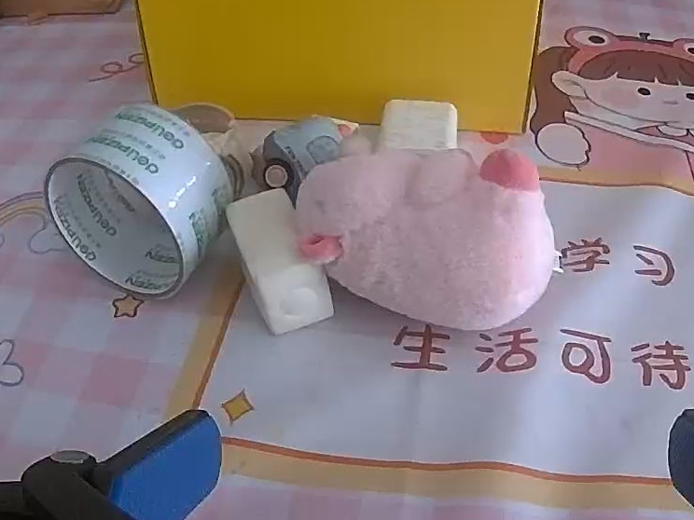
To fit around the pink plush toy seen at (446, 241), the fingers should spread 6.7 centimetres.
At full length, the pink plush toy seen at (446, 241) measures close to 10.0 centimetres.
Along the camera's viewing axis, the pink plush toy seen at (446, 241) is 26.4 centimetres out.
